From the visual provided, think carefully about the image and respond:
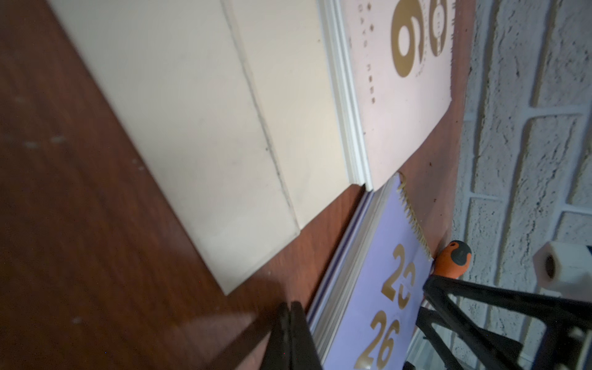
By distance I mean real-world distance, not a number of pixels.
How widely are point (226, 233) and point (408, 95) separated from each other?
0.460 feet

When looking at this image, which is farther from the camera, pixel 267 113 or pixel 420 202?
pixel 420 202

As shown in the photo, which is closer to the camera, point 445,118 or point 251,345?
point 251,345

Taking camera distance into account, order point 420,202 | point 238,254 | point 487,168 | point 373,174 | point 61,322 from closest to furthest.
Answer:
point 61,322 < point 238,254 < point 373,174 < point 420,202 < point 487,168

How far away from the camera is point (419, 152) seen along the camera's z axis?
176mm

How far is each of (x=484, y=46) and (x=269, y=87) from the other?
13.24 inches

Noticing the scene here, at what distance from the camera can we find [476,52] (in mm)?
264

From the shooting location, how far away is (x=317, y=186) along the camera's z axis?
98 mm

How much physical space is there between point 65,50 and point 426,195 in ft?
0.81

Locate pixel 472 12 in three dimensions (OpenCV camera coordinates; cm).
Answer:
(18.8, -17.0, 21.5)

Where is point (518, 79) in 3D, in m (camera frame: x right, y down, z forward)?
(0.273, -0.122, 0.249)

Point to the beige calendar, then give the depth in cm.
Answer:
[198, 111], 5.9 cm

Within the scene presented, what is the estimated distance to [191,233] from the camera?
65 mm

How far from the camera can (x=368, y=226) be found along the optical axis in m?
0.12

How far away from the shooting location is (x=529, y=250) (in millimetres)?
305

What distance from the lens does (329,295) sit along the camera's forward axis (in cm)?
11.0

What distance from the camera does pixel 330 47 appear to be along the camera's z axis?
87 mm

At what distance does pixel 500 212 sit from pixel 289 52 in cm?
40.2
